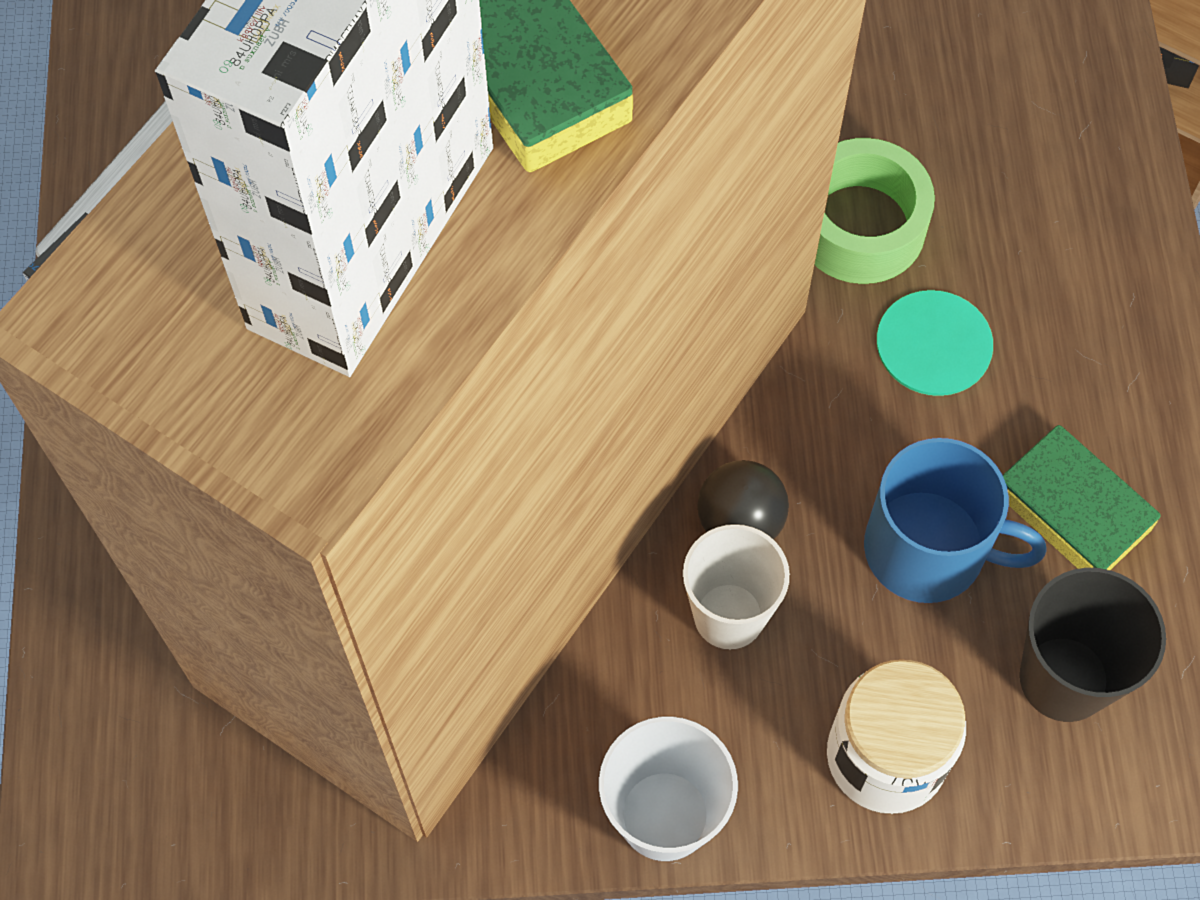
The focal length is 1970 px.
| the sponge at x=549, y=79 compared to the mug at x=941, y=516, nearer | sponge |
| line length the sponge at x=549, y=79 to the ball at x=743, y=498 (m) | 0.5 |
| estimated depth of the ball at x=743, y=498 (m) | 1.4 |
| range to the spot at x=920, y=702 (m) | 1.3 |
| the spot at x=366, y=338 vs the spot at x=481, y=752 nearer | spot at x=366, y=338 |
| nearer item, the spot at x=239, y=705 vs the spot at x=348, y=85 | spot at x=348, y=85 |
| depth at the spot at x=887, y=569 (m) | 1.4 |
| depth of the spot at x=851, y=432 (m) | 1.5 |
